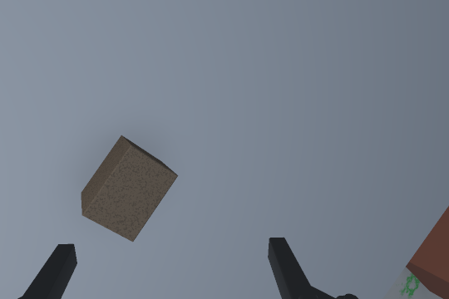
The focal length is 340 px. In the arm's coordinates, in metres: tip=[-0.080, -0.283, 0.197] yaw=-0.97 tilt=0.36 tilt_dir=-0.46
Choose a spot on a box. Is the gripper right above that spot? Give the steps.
Box: at (126, 189)
Spot straight below the gripper: (137, 190)
Error right in the image ~ -0.008 m
Error up in the image ~ 0.002 m
Image right, in the arm's axes = (cos(yaw), sin(yaw)) = (cos(-0.97), sin(-0.97)) = (0.565, -0.825)
Image up, in the arm's axes = (-sin(yaw), cos(yaw)) = (0.825, 0.565)
Move = error right * image right + error up * image up = -0.008 * (0.565, -0.825) + 0.002 * (0.825, 0.565) = (-0.003, 0.008) m
New position = tip + move = (-0.080, -0.283) + (-0.003, 0.008) = (-0.083, -0.275) m
Length of the move = sqrt((-0.003)**2 + 0.008**2) = 0.009 m
Lined up (within 0.02 m)? 0.009 < 0.02, so yes
